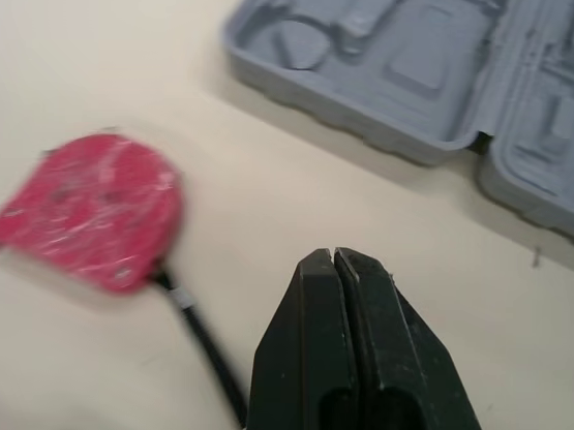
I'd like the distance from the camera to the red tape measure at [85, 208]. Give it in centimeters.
Approximately 15.1 centimeters
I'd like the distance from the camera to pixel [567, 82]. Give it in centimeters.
Approximately 20.0 centimeters
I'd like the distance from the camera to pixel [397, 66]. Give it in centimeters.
Approximately 19.9 centimeters
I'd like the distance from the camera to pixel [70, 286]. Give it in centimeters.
Approximately 15.9 centimeters
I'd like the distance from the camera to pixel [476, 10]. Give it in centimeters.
Approximately 21.8 centimeters
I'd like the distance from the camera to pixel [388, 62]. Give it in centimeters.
Approximately 20.0 centimeters
